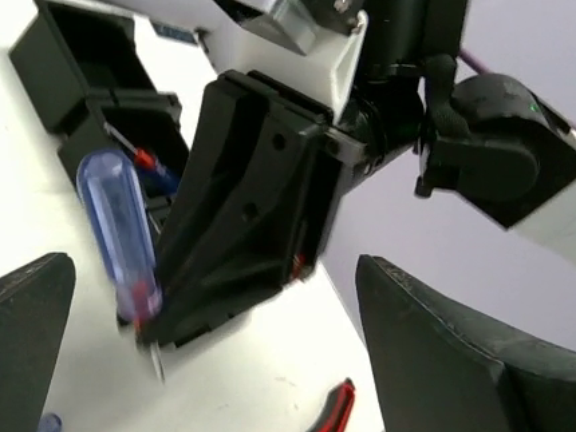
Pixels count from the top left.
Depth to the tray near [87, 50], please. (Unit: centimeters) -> 59.6 cm.
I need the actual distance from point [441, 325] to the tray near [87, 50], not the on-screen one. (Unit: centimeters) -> 60.5 cm.
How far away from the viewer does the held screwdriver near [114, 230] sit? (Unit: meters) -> 0.199 m.
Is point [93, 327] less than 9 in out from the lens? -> No.
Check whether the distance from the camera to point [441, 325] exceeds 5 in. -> No.
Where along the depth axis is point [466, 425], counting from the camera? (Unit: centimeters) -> 8.3 cm.
